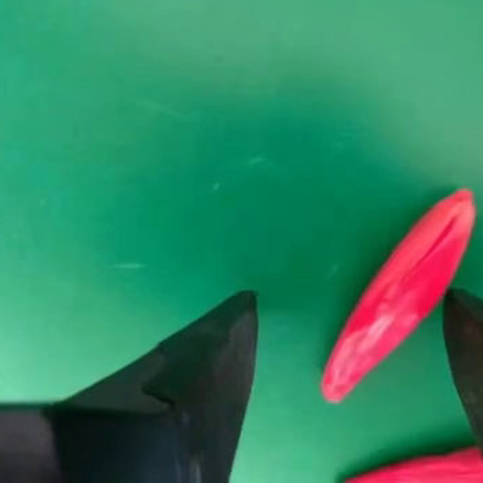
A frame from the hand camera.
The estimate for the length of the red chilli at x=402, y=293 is 6.5cm.
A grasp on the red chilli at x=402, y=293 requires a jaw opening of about 1.7cm.
